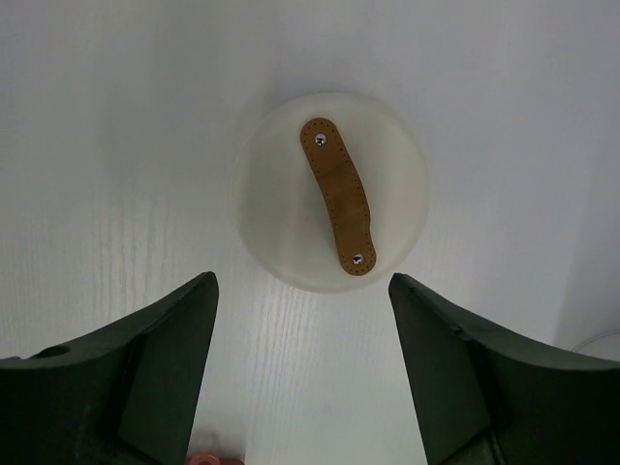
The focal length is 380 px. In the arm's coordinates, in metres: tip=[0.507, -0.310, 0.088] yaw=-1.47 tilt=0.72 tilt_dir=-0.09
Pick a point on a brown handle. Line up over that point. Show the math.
Brown handle: pixel (324, 145)
Going straight down, the gripper lands at: (291, 255)
Error right in the picture ≈ 0.015 m
Error up in the picture ≈ 0.057 m
Picture right, in the arm's axes = (cos(yaw), sin(yaw)) = (cos(-1.47), sin(-1.47)) = (0.101, -0.995)
Picture up, in the arm's axes = (-sin(yaw), cos(yaw)) = (0.995, 0.101)
Move = error right × picture right + error up × picture up = 0.015 × (0.101, -0.995) + 0.057 × (0.995, 0.101) = (0.058, -0.009) m
Target = tip + move = (0.507, -0.310) + (0.058, -0.009) = (0.565, -0.319) m
Distance to move = √(0.058² + (-0.009)²) = 0.059 m
Lined up before the move (within 0.02 m)? 0.059 ≥ 0.02, so no
